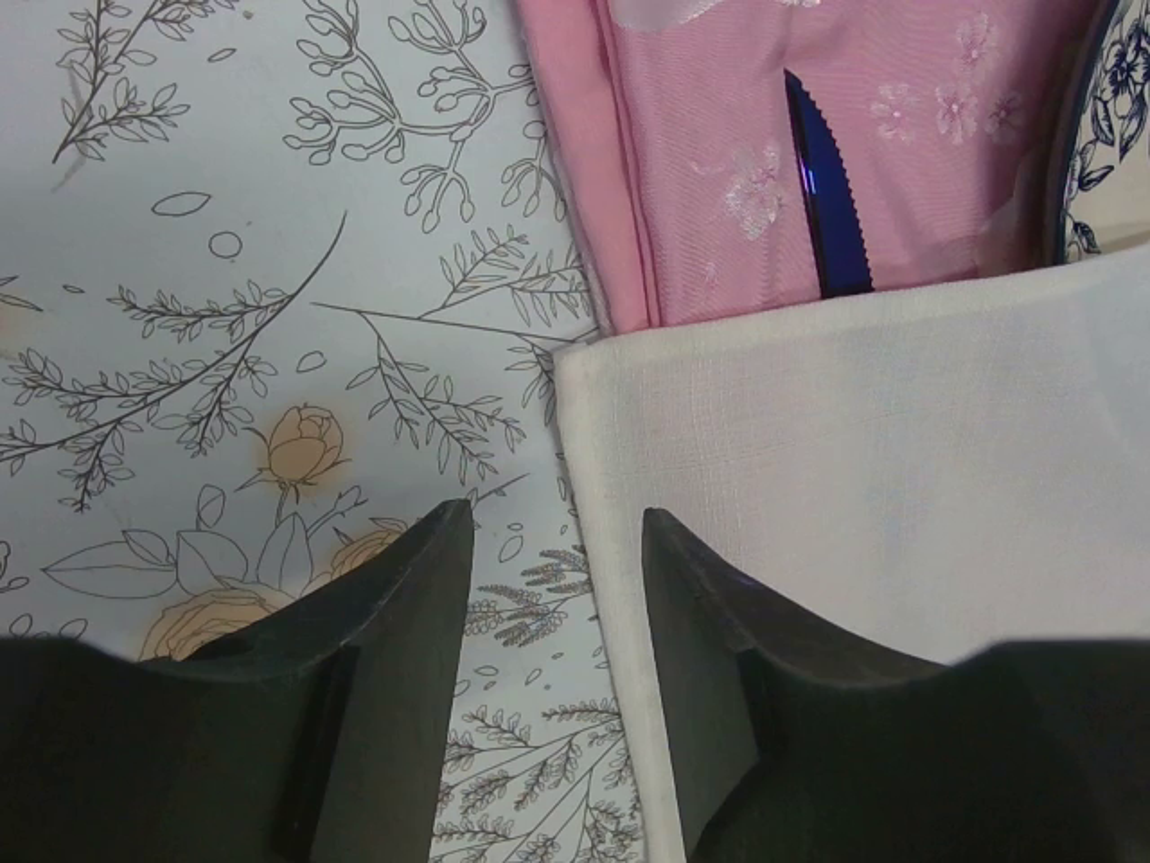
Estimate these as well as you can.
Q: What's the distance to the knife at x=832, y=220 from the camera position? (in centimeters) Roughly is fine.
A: 20 cm
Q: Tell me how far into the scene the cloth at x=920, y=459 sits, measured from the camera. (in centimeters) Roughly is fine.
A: 23 cm
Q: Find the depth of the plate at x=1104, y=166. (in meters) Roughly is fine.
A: 0.22 m
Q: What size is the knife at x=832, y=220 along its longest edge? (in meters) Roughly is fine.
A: 0.06 m
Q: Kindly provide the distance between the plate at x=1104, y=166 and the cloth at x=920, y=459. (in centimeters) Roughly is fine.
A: 11 cm
